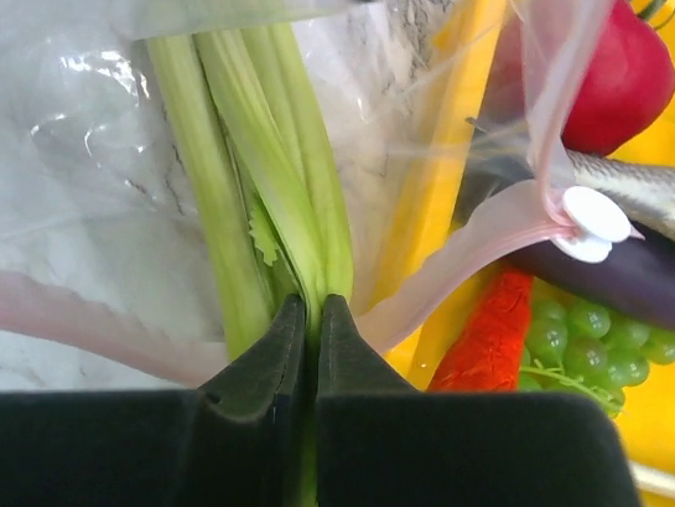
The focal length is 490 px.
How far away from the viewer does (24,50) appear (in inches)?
7.37

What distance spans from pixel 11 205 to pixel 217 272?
0.307 ft

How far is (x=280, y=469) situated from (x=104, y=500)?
0.04 m

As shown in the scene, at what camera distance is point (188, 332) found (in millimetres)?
203

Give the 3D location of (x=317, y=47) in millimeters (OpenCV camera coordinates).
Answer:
(-9, -97, 228)

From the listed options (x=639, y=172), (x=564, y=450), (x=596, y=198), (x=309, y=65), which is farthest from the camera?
(x=309, y=65)

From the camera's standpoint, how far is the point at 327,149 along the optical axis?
16.1 cm

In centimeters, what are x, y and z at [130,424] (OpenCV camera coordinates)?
(-1.4, 1.1, 3.3)

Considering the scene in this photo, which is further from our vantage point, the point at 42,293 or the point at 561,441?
the point at 42,293

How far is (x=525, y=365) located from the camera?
0.21m

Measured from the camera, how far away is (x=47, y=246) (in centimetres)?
18.7

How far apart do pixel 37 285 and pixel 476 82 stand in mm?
184

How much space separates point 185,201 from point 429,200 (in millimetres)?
102

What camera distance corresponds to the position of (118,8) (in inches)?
7.69

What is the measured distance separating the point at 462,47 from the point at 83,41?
0.15m

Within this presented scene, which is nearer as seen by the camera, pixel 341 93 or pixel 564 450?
pixel 564 450

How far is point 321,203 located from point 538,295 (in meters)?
0.14

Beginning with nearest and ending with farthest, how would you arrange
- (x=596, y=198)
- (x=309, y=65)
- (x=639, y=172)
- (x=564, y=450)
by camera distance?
(x=564, y=450), (x=596, y=198), (x=639, y=172), (x=309, y=65)

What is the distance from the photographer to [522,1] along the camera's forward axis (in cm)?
19.2

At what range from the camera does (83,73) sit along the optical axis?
194 mm

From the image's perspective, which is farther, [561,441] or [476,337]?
[476,337]

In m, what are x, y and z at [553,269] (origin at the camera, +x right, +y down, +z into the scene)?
(0.094, 0.007, 0.212)

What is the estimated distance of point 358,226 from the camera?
0.754ft
